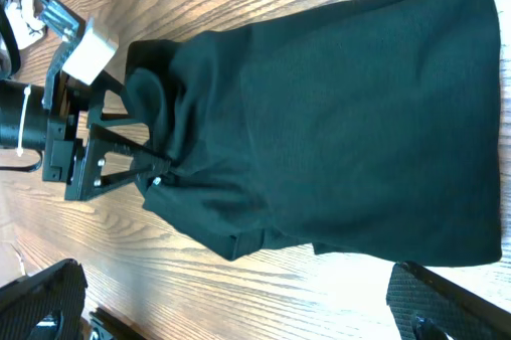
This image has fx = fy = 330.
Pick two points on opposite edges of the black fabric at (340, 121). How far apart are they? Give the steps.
Actual size ≈ 27.8 cm
Opposite edges: (146, 123), (498, 121)
Size in the image = sqrt((498 - 146)^2 + (123 - 121)^2) = 352 px
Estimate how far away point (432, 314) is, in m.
0.076
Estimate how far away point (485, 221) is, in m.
0.195
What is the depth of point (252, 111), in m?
0.252
